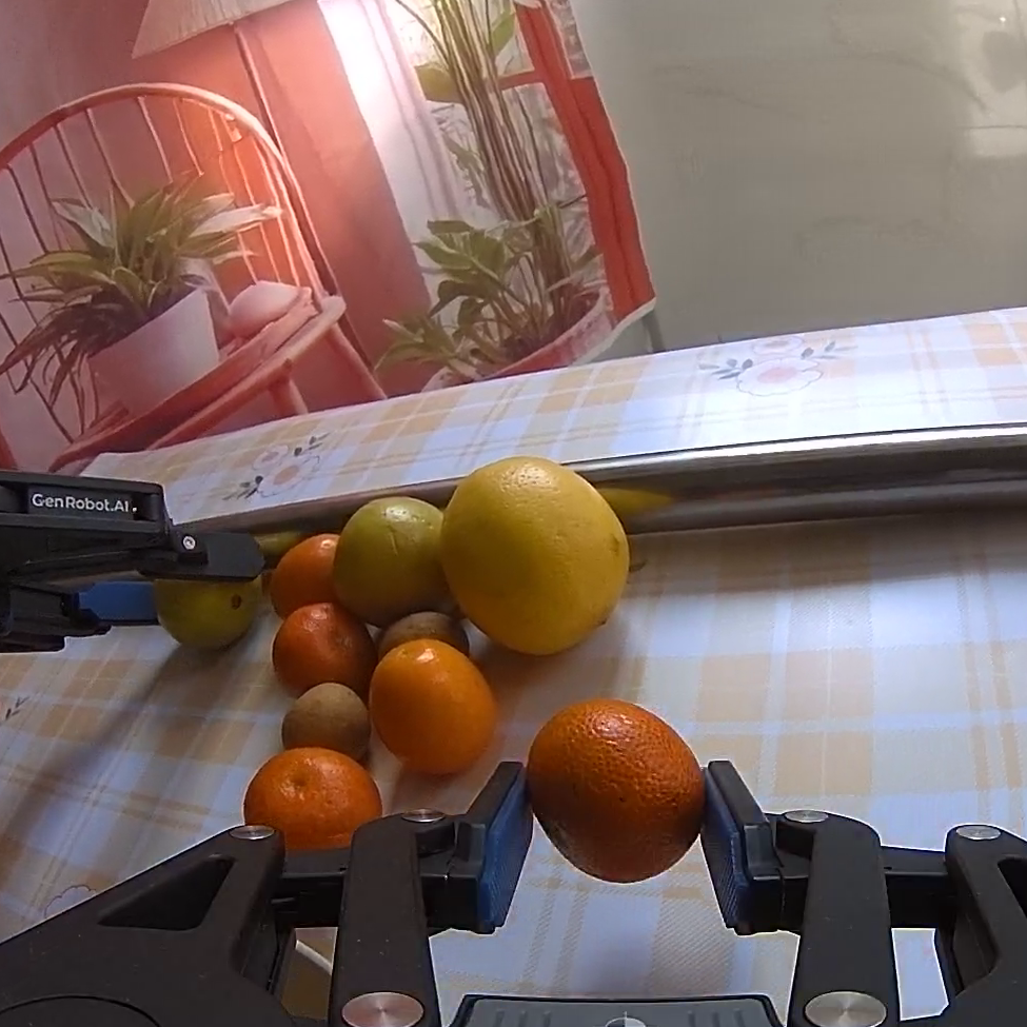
- If someone looks at this photo as it is, which side, left or right, should they search for the long steel tube?
Options: right | left
- right
- Which way should the camera pan to push the long steel tube out of the frame as quickly as possible: left or right?
Options: right | left
- left
- From the camera's view, is it untrue that the green fruit at <205, 615> is not to the left of the orange mandarin at <616, 789>?
Options: no | yes
- yes
- If you slide a card upward over the picture from the bottom, which of the orange mandarin at <616, 789> or the long steel tube disappears later?
Options: the orange mandarin | the long steel tube
- the long steel tube
